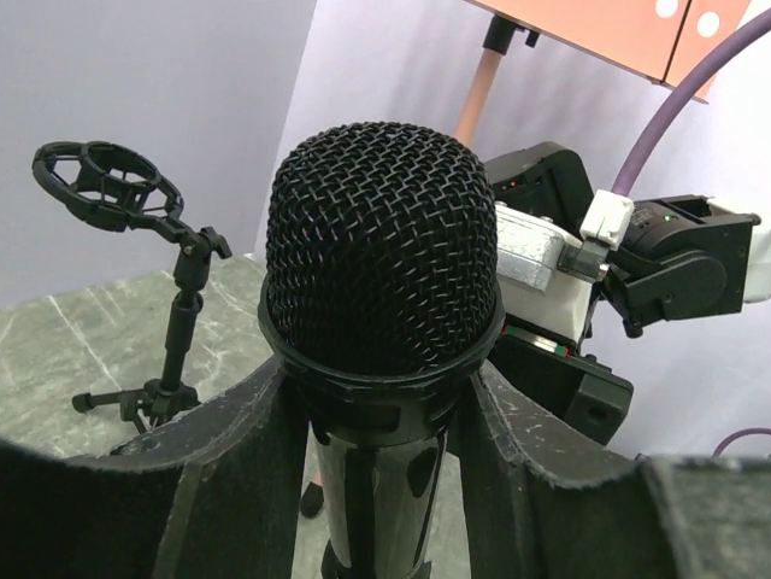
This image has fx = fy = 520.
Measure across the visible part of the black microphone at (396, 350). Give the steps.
Real size ≈ 4.1 cm
Edges: (274, 350), (489, 350)
Size in the image = 489 − 274 = 215 px
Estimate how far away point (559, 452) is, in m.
0.075
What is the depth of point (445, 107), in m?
0.746
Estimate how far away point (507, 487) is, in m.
0.076
